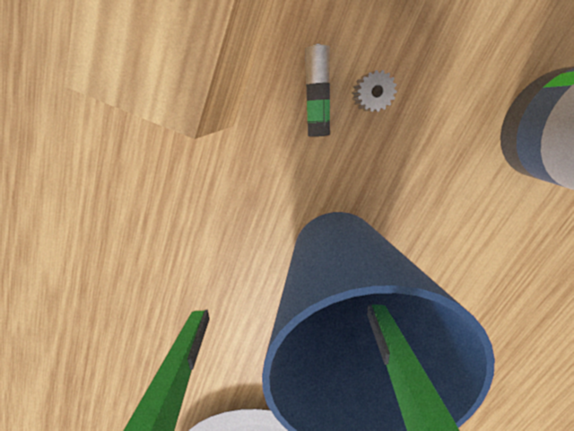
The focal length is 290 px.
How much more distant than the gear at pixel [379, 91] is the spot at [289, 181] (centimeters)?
3.3 centimeters
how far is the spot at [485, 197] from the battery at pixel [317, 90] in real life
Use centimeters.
14.1 centimeters
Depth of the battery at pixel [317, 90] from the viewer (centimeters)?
17.0 centimeters
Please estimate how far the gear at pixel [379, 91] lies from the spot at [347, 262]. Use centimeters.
10.9 centimeters
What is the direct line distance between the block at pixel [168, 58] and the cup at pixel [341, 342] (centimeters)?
17.5 centimeters
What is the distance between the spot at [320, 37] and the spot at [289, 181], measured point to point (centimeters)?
9.0 centimeters
